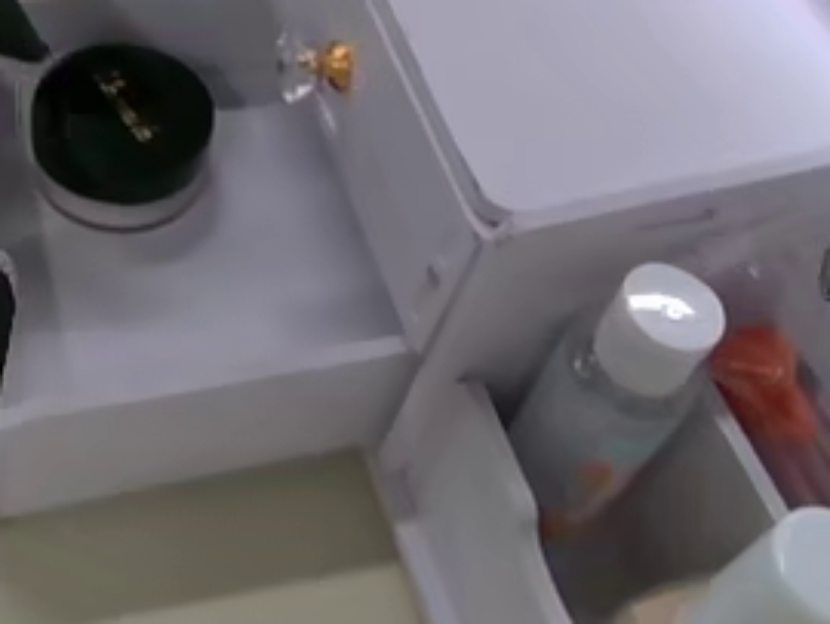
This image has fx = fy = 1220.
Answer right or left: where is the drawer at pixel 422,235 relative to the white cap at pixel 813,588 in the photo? left
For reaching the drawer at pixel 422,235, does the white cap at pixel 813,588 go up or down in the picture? up
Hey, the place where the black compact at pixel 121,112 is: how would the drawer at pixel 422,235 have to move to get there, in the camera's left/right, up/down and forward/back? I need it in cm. left 8.2; up 3.3; forward 6.3
